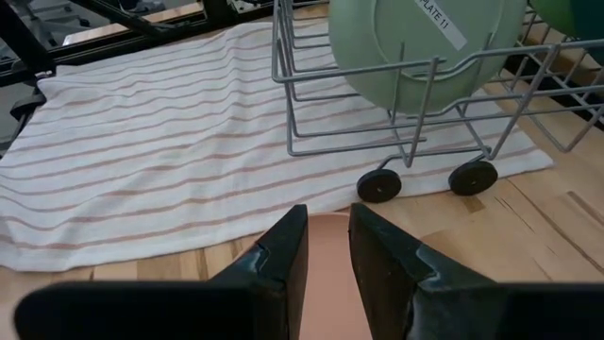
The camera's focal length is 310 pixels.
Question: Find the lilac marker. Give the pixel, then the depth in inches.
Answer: lilac marker not visible

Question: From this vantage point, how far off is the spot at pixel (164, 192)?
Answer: 14.6 inches

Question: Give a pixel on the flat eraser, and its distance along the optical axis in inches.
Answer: not in frame

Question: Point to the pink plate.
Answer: (327, 260)

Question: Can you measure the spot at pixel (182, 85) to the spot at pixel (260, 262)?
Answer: 20.6 inches

